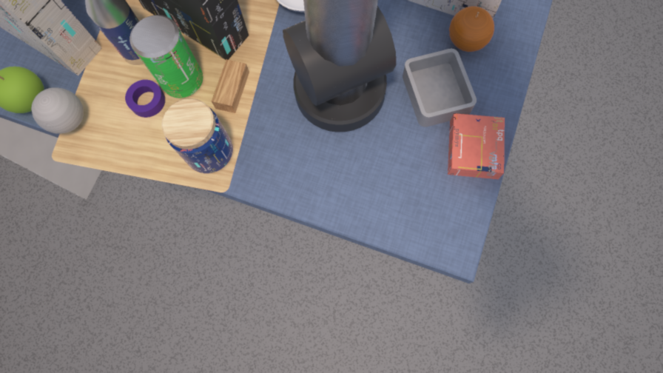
**Does the surface at (530,31) or the surface at (226,272) sit farther from the camera?**
The surface at (226,272) is further.

**For this image, determine the depth of the jar at pixel (197,135).**
It's 61.9cm away.

**For this image, determine the depth of the can at pixel (166,55).**
Estimated at 64.8cm.

